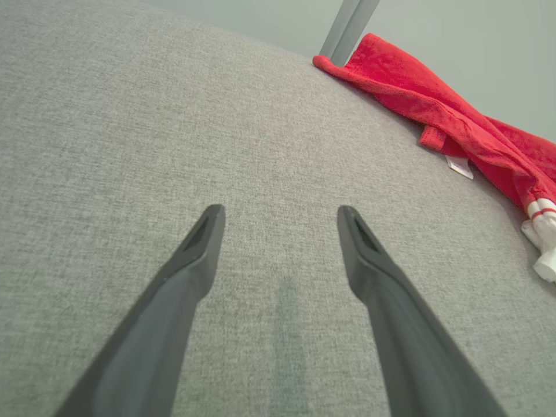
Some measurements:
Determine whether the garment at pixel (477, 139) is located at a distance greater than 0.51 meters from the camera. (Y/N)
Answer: N
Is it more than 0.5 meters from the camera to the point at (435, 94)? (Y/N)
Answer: N
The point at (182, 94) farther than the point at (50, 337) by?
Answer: 0.097 meters
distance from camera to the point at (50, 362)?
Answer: 0.088 meters
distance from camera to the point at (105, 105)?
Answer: 0.156 meters
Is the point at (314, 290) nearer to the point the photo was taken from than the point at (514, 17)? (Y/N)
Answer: Y
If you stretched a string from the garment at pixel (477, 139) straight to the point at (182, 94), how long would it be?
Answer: 0.258 meters
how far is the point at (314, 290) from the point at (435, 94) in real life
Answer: 0.271 meters
